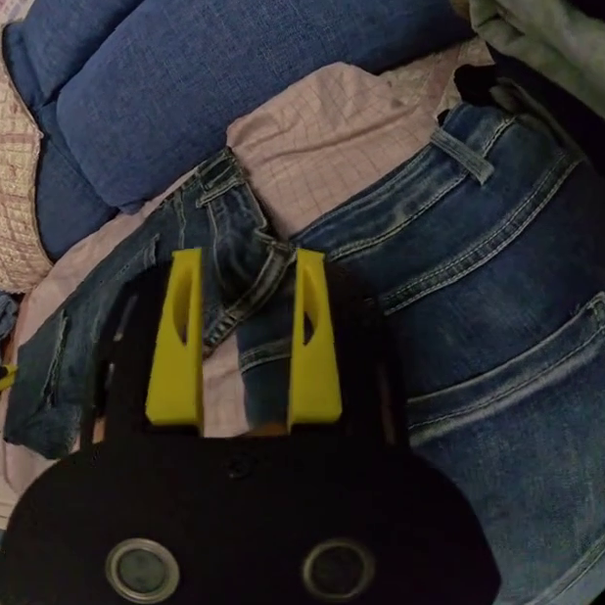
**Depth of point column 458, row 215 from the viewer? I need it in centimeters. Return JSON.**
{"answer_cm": 21.5}

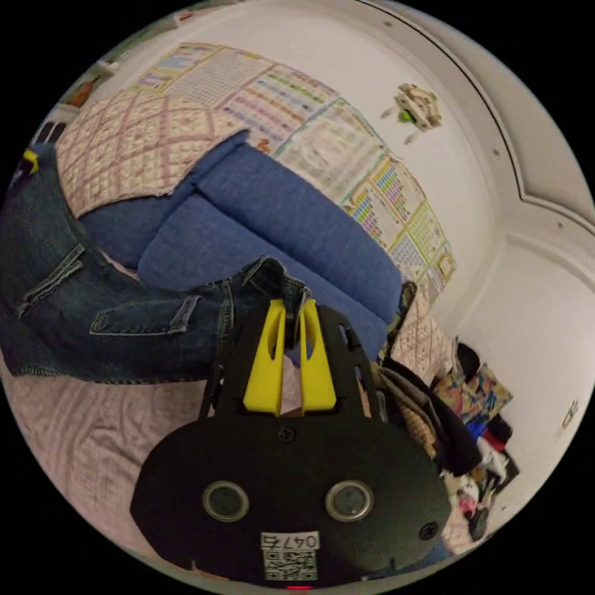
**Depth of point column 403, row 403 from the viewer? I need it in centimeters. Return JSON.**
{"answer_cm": 34.4}

